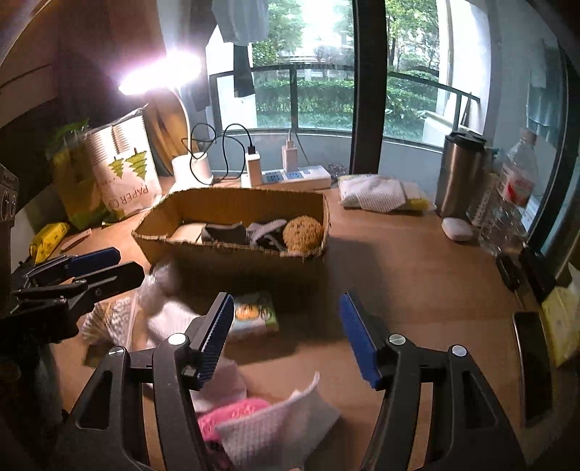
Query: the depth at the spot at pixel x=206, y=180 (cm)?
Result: Its depth is about 49.9 cm.
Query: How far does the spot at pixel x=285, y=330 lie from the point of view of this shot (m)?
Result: That's 0.223 m.
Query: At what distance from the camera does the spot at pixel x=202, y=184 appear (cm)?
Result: Its depth is about 49.1 cm.
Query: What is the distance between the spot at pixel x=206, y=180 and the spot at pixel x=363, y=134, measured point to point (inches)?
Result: It's about 15.6 in.
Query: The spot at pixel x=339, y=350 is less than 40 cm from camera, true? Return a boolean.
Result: true
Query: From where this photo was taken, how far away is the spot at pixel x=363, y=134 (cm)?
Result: Somewhere near 47.9 cm.
